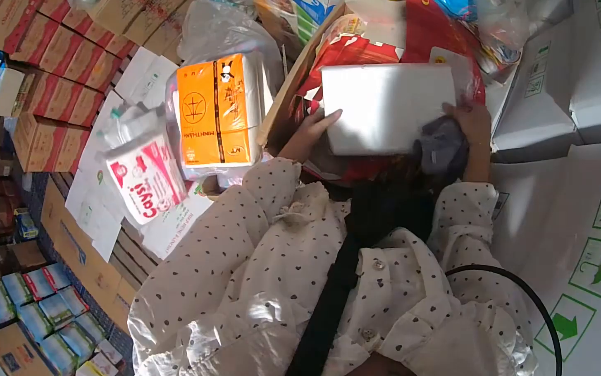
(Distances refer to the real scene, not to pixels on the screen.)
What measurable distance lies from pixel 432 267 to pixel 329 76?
427mm

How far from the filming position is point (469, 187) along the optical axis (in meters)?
0.345

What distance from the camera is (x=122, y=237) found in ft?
4.968

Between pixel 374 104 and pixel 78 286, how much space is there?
285.4 cm

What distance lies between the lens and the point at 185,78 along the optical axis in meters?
0.613

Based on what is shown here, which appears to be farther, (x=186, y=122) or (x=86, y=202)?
(x=86, y=202)

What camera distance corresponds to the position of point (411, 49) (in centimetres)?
49.1

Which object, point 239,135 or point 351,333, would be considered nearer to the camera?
point 351,333

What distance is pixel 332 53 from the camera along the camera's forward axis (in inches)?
24.12

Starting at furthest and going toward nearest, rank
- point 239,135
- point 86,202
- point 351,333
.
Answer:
1. point 86,202
2. point 239,135
3. point 351,333

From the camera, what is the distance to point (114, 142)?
133.9cm

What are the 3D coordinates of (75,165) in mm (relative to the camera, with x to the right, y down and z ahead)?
(-1889, -130, 1496)

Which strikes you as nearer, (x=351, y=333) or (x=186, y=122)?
(x=351, y=333)

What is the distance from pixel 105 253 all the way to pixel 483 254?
2134 mm

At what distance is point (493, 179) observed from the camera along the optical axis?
37.7 cm

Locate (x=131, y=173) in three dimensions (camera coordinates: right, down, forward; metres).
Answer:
(-0.529, -0.035, 0.666)

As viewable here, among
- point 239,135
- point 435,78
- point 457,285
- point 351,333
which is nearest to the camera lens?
point 351,333

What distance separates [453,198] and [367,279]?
239 millimetres

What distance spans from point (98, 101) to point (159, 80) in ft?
2.128

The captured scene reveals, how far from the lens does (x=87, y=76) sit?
1209 millimetres

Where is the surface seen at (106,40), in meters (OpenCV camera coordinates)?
(-1.437, -1.033, 1.208)

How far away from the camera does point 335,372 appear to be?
153mm

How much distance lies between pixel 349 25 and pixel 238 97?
14.47 inches
